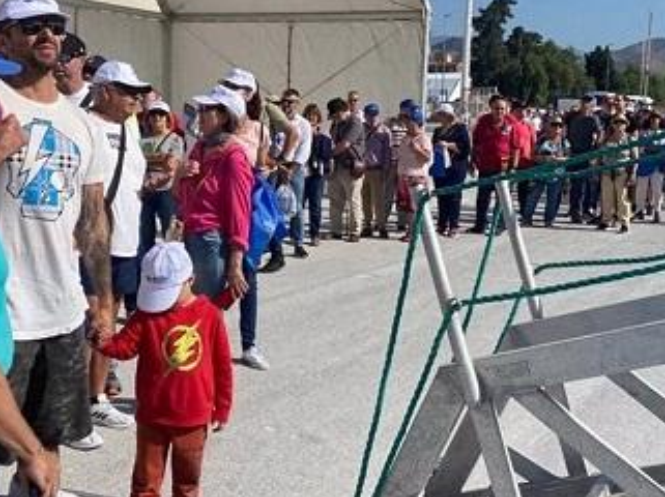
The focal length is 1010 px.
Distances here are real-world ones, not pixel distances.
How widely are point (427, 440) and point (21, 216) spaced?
1528mm

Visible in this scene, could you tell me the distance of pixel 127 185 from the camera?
17.7 feet

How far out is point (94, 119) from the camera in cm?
458

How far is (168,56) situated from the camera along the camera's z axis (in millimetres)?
16548

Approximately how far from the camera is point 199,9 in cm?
1619

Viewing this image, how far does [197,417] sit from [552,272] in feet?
24.2

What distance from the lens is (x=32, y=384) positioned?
3379 mm

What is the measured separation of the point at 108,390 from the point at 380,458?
5.67ft

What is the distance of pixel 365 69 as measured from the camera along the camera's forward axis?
14.9m

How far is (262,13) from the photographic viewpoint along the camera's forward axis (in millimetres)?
15573

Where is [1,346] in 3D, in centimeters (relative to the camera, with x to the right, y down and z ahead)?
(-84, 25, 253)

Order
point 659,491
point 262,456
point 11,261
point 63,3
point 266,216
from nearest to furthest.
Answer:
point 659,491 → point 11,261 → point 262,456 → point 266,216 → point 63,3

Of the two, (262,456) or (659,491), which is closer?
(659,491)

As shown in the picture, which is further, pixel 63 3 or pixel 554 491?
pixel 63 3

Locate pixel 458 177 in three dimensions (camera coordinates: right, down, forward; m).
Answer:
(1.77, -1.01, 14.12)

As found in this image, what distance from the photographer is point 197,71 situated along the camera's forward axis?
16364 millimetres

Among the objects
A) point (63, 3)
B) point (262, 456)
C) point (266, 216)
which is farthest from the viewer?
point (63, 3)

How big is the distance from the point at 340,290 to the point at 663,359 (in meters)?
6.72

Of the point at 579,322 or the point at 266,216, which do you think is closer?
the point at 579,322

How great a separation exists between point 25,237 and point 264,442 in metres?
2.23

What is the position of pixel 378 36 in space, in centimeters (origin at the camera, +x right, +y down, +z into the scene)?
(67, -312, 1469)

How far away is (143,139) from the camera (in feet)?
23.4

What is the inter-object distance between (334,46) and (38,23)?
1189 cm
